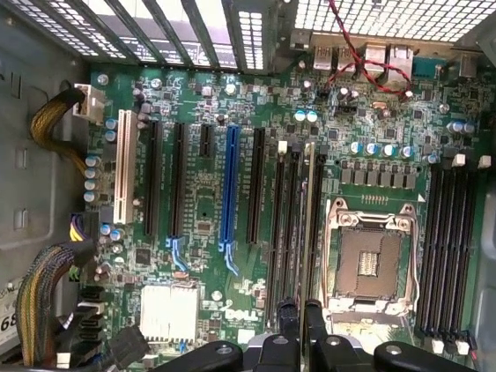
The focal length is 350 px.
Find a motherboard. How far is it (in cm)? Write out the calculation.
Position in the image: (243, 193)
Endpoints: (96, 226), (482, 210)
Apparent size = sqrt((482 - 96)**2 + (226 - 210)**2) = 386 px
True size ~ 31.2 cm
Distance from the camera = focal length * true size / apparent size = 350 * 31.2 / 386 = 28.3 cm
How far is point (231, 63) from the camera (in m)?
0.255
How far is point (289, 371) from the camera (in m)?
0.090
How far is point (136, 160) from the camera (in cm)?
27.4
